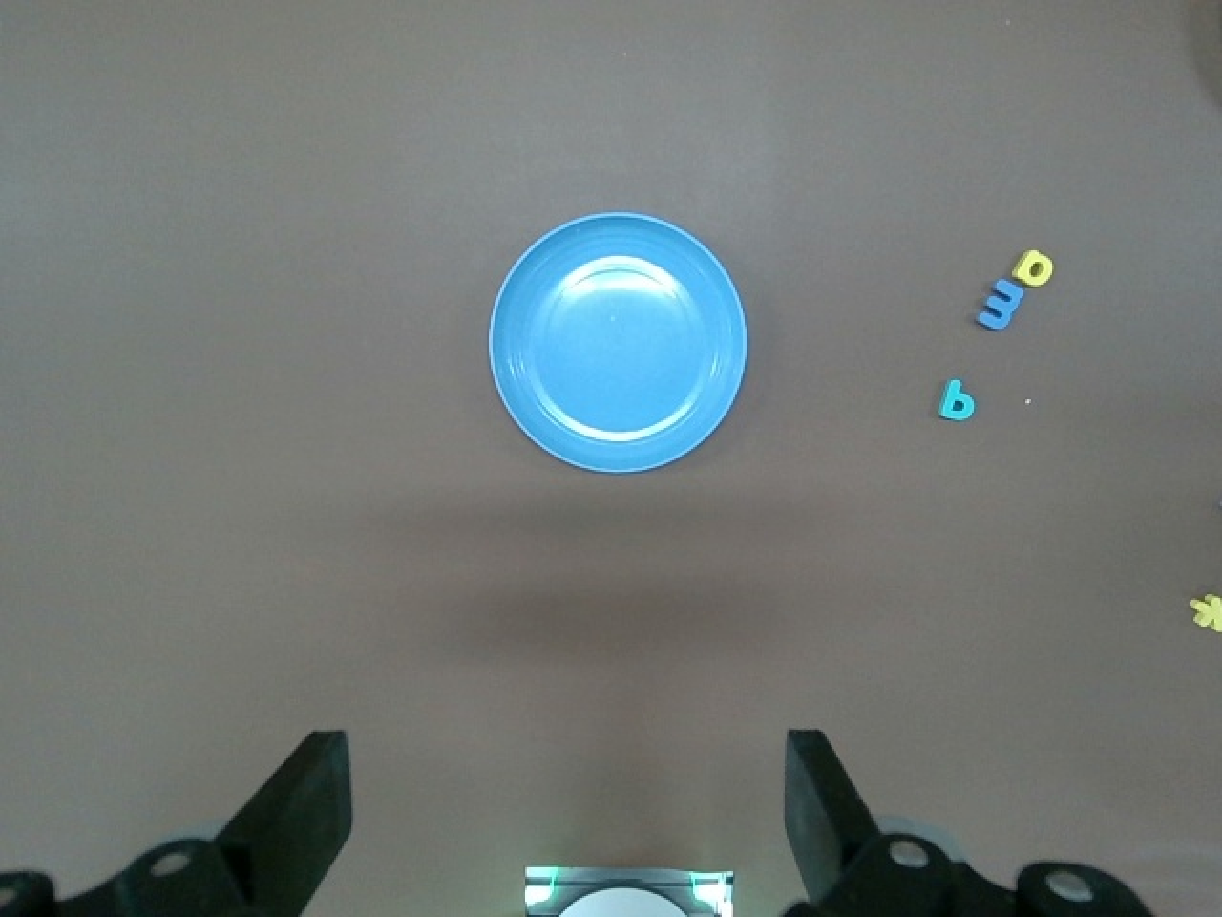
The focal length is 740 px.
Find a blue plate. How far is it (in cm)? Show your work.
Pixel: (617, 339)
Endpoints: (617, 213), (617, 470)
Apparent size = 470 - 213 = 257 px
Actual size ≈ 19.7 cm
Depth = focal length * actual size / apparent size = 740 * 19.7 / 257 = 56.7 cm
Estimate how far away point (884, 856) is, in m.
0.10
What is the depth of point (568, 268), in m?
0.57
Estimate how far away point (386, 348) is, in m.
0.59
